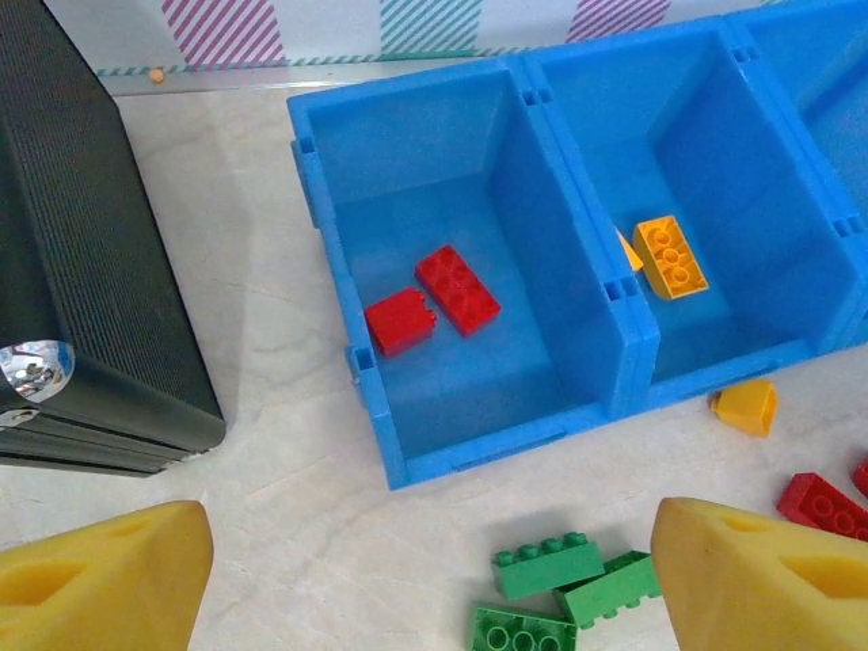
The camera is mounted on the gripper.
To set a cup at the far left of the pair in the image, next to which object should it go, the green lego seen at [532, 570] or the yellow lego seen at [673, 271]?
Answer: The green lego
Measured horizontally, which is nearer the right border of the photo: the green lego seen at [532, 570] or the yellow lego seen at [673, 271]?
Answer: The yellow lego
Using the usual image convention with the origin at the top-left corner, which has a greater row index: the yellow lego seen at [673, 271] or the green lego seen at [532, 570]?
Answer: The green lego
